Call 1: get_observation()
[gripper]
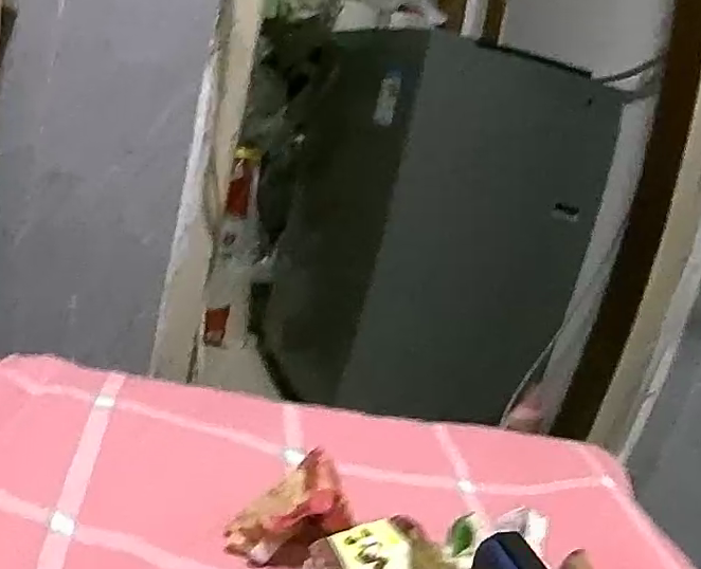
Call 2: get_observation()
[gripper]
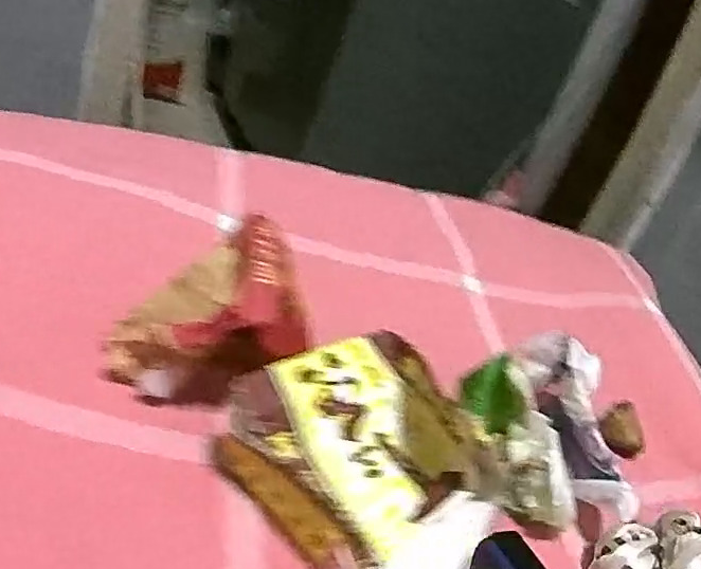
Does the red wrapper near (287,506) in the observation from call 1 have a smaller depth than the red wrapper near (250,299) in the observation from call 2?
no
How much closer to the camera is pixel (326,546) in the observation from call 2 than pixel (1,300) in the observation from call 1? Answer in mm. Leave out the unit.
494
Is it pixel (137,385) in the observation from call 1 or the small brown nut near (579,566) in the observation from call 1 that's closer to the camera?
small brown nut near (579,566) in the observation from call 1
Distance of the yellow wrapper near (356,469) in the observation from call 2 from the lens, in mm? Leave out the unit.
147
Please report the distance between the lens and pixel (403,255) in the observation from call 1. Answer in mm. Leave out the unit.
1163
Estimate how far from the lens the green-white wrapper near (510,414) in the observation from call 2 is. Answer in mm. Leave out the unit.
163
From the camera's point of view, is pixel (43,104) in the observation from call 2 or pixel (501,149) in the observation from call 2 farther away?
pixel (501,149) in the observation from call 2
